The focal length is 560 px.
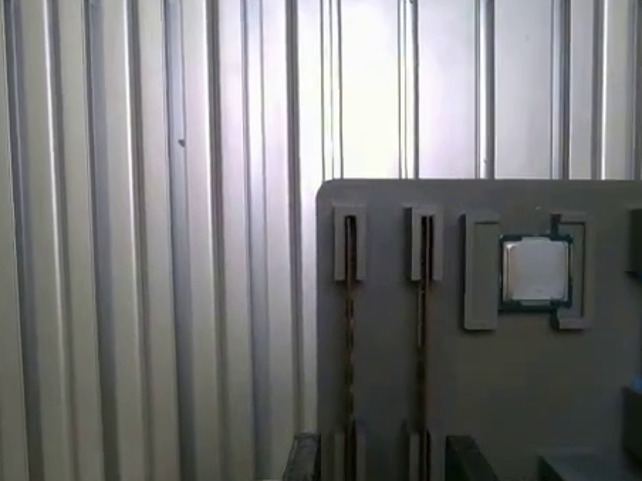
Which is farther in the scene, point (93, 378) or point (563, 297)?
point (93, 378)

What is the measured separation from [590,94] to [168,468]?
0.295m

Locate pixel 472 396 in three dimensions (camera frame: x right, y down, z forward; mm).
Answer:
(78, 80, 280)

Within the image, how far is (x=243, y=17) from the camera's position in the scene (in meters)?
0.291

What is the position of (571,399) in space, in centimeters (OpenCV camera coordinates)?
(13.0, 8.2, 28.0)

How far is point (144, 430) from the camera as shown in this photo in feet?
0.957

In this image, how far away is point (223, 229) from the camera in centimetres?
29.1

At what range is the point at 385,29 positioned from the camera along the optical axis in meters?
0.289

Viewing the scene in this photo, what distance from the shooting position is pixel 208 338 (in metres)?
0.291

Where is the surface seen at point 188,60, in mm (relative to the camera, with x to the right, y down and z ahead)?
(-67, -90, 291)

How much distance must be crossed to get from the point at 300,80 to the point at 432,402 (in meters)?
0.177

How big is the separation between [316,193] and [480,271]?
91 millimetres

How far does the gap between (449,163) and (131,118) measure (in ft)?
0.536

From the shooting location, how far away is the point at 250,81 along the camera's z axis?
0.954ft

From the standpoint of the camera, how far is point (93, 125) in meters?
0.293

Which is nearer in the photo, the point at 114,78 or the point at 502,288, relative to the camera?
the point at 502,288

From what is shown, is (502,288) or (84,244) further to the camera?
(84,244)

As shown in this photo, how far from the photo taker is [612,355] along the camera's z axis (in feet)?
0.916

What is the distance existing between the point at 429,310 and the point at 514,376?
57 mm

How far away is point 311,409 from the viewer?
28.9 cm
